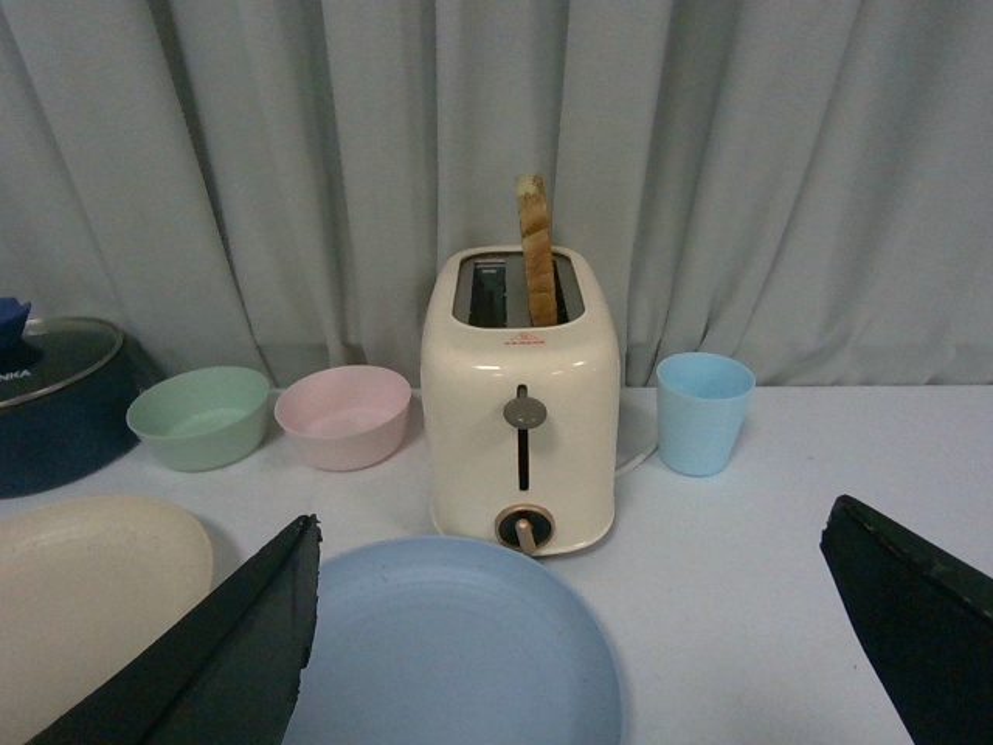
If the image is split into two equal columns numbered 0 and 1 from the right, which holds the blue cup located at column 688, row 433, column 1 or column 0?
column 0
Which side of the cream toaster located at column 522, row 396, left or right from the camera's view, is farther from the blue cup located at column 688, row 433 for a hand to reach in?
left
